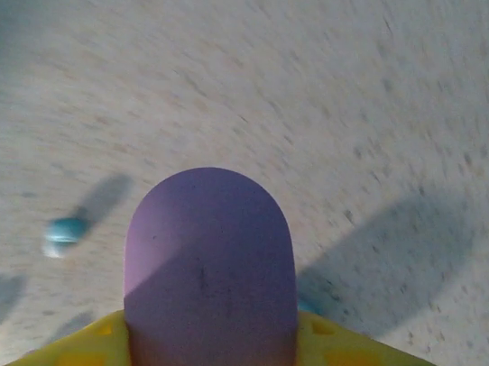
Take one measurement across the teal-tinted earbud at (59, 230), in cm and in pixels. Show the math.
Physical size ≈ 1.7 cm
Edge pixels: (52, 221), (71, 244)
Apparent size = √((71 − 52)² + (244 − 221)²) = 30 px
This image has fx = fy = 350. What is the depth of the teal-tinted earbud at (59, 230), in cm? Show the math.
Distance from the camera = focal length × physical size ÷ apparent size = 350 × 1.7 ÷ 30 = 19.8 cm
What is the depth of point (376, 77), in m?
0.176
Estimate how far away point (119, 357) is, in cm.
7.0
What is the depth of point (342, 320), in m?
0.171
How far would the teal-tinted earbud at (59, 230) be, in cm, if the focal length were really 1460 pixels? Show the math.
Distance from the camera = focal length × physical size ÷ apparent size = 1460 × 1.7 ÷ 30 = 82.7 cm
